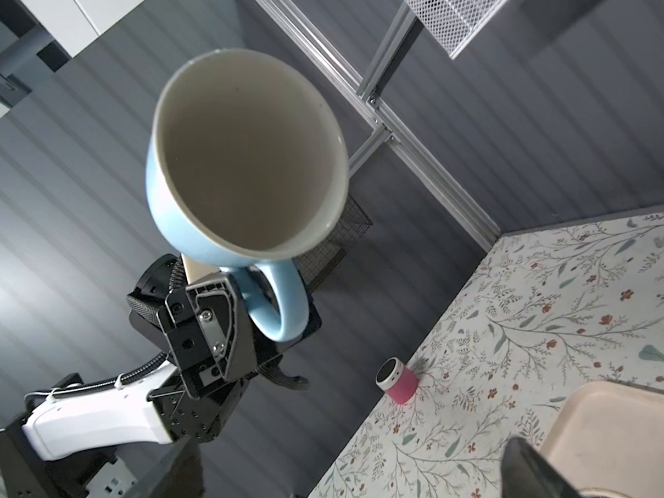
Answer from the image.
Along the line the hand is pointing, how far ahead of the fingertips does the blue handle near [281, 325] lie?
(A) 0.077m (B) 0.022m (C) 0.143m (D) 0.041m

A

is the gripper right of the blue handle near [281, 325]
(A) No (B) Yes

B

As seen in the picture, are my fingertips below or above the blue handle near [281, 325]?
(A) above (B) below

B

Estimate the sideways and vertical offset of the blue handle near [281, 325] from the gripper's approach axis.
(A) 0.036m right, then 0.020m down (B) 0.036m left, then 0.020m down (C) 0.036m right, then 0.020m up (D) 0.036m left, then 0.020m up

B

